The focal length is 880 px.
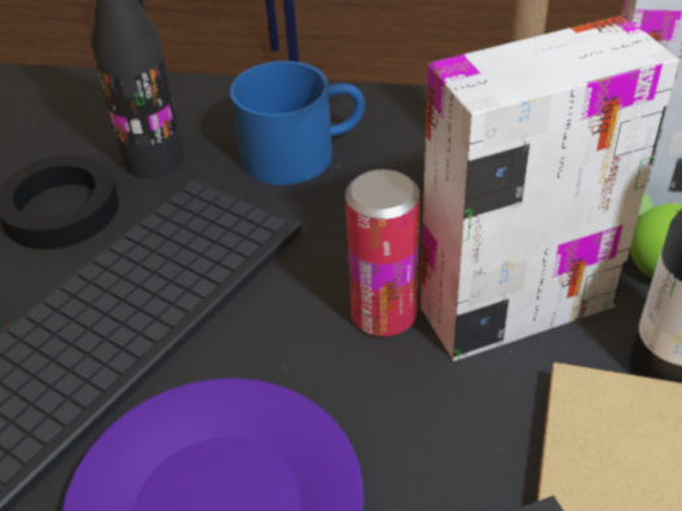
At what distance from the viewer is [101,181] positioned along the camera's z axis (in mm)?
825

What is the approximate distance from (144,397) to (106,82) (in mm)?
301

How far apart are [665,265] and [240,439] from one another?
32.0 cm

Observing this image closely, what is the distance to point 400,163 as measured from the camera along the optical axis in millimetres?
864

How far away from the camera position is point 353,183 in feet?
2.078

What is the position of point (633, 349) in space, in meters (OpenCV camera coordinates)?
(0.222, 0.072, 0.661)

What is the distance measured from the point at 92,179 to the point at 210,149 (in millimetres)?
123

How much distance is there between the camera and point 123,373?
66.7 centimetres

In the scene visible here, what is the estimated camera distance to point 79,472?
0.602 m

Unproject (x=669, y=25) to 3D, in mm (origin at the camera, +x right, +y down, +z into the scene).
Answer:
(253, -178, 678)

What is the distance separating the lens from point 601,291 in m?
0.693

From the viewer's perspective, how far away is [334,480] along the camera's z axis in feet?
1.949

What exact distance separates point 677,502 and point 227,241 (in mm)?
416

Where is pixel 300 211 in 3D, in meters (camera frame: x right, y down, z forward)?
(-0.038, -0.041, 0.819)

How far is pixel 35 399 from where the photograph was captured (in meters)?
0.652

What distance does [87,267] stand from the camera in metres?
0.752
